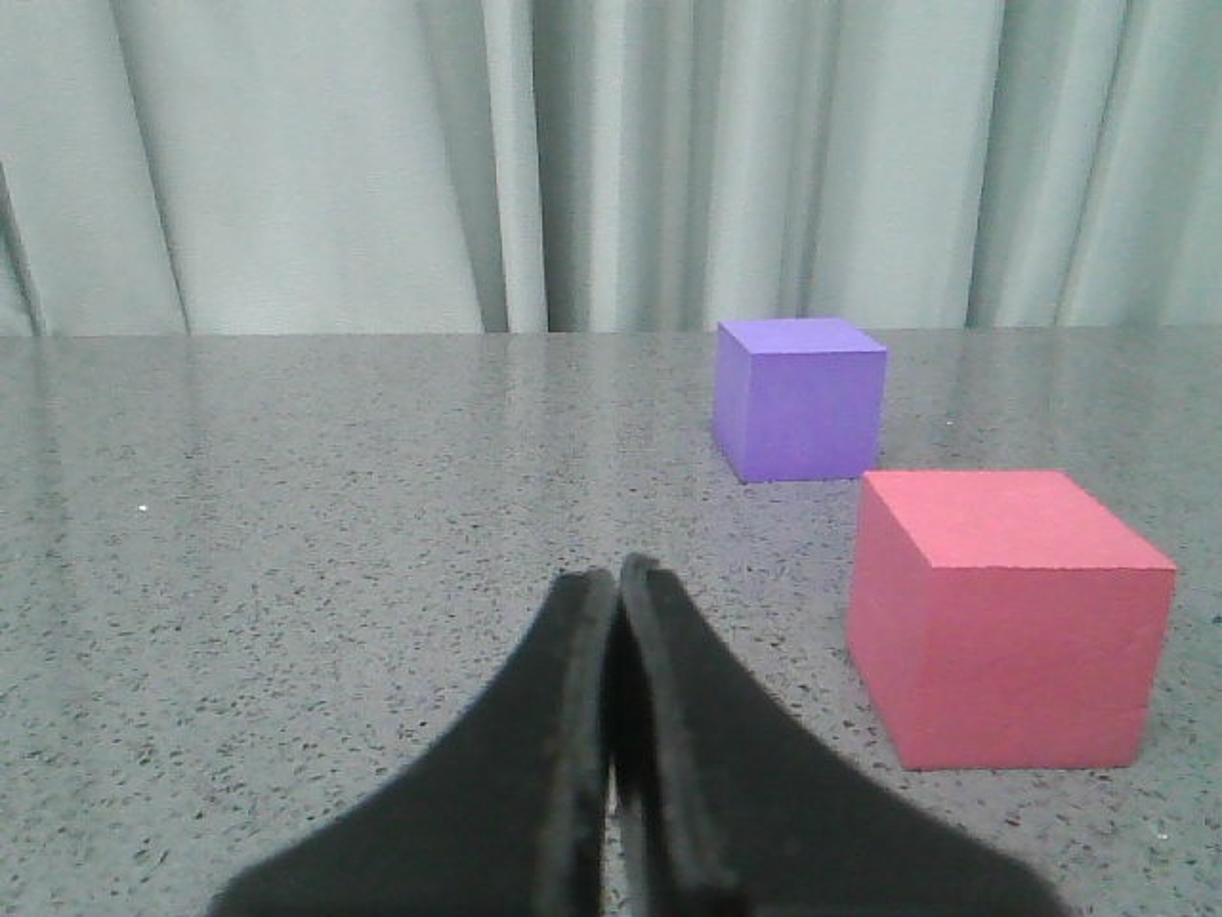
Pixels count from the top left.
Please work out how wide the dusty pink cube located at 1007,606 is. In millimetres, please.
84 mm
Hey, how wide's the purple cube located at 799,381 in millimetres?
79 mm
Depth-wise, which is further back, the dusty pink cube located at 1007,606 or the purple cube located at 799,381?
the purple cube
